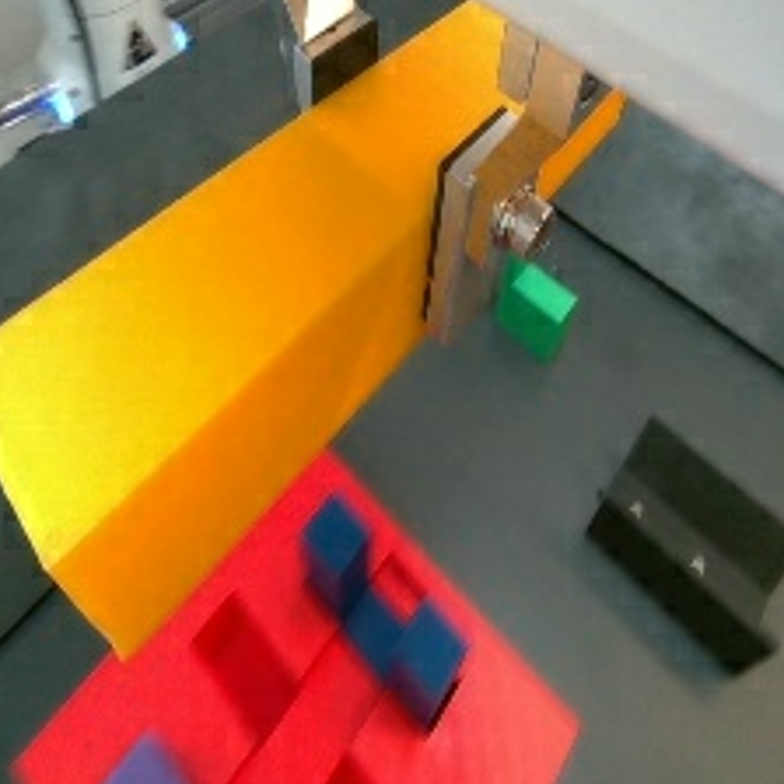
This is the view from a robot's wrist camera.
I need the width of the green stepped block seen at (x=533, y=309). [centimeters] Around 6.4 cm
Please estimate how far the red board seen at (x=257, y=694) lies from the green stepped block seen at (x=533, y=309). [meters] Around 0.324 m
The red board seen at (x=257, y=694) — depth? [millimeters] Around 362 mm
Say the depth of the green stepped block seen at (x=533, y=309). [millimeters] Around 486 mm
